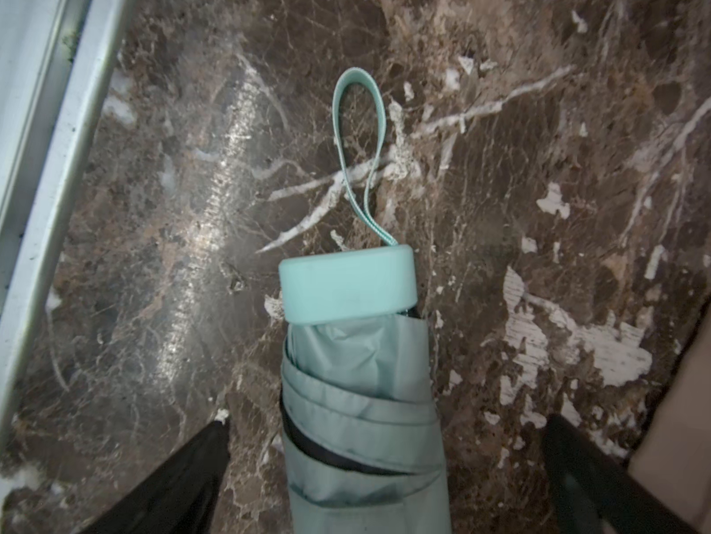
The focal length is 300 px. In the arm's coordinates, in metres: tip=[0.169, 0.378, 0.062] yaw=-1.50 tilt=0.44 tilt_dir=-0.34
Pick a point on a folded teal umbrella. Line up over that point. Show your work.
Folded teal umbrella: at (359, 392)
Going straight down, the gripper lands at: (379, 418)
Gap right in the image ~ -0.006 m
Gap up in the image ~ 0.007 m
Image right, in the arm's axes = (cos(yaw), sin(yaw)) = (cos(-1.50), sin(-1.50)) = (0.071, -0.997)
Image up, in the arm's axes = (-sin(yaw), cos(yaw)) = (0.997, 0.071)
Move = gap right * image right + gap up * image up = -0.006 * (0.071, -0.997) + 0.007 * (0.997, 0.071) = (0.007, 0.006) m
Target = tip + move = (0.169, 0.378) + (0.007, 0.006) = (0.176, 0.384) m
Distance to move = sqrt(0.007**2 + 0.006**2) = 0.009 m
Lined up before moving (within 0.02 m)? 0.009 < 0.02, so yes
